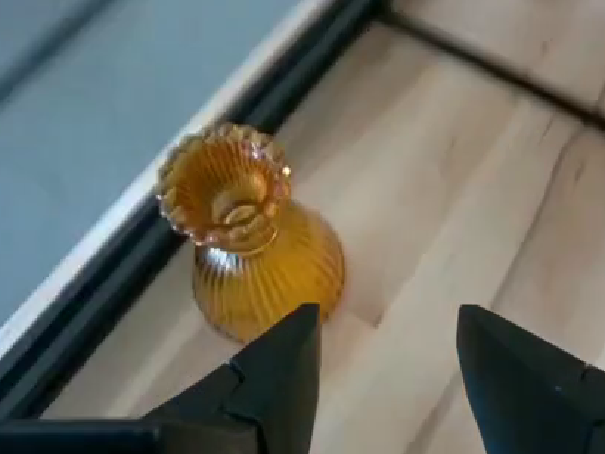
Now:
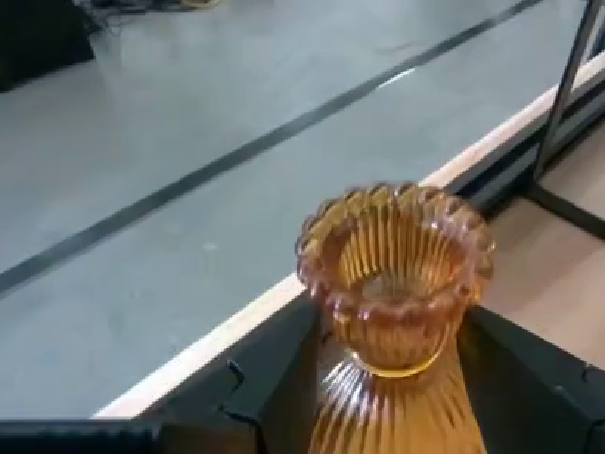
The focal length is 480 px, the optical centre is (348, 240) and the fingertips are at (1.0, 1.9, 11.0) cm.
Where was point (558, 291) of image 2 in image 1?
[403, 101]
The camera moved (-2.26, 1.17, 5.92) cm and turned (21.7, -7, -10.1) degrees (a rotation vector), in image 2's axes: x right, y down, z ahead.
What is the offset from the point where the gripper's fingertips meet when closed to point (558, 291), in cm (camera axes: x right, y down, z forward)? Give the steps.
In image 1: (403, 101)
Lens distortion: small
Without the rotation = (403, 101) rotated by (-21.7, 7, 10.1) degrees = (469, 302)
Shift in x = 469 - 558 = -89 px
Pixels from centre = 469 - 348 = 121 px
Depth = (focal length · move right - pixels from centre · move ahead) / shift = (480 · (-2.26) - 121 · 5.92) / (-89) = (-1084.8 - 716.32) / (-89) = -1801.12 / (-89) = 20.2 cm
Right of the camera = (x - centre x) · depth / focal length = (558 - 348) · 20.2 / 480 = 8.8 cm
Down from the camera = (y - centre y) · depth / focal length = (291 - 240) · 20.2 / 480 = 2.1 cm
Offset = (right, down, depth) - fingertips = (8.8, 2.1, 20.2) - (1.0, 1.9, 11.0) = (7.8, 0.2, 9.2) cm
Between the fingers? no
